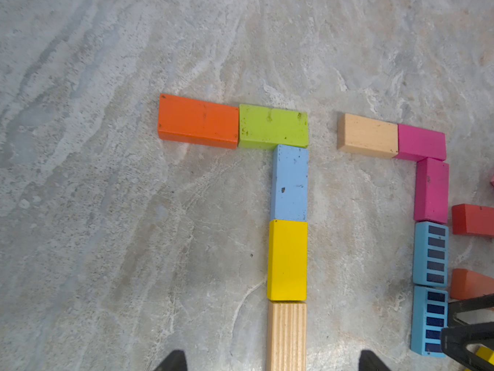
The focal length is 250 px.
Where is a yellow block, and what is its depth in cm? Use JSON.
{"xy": [287, 259], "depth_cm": 19.8}
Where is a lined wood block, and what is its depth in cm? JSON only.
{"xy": [286, 344], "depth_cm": 19.1}
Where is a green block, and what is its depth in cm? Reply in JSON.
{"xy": [274, 126], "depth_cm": 20.8}
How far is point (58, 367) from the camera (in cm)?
16.6
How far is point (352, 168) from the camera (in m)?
0.242
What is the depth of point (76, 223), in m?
0.177
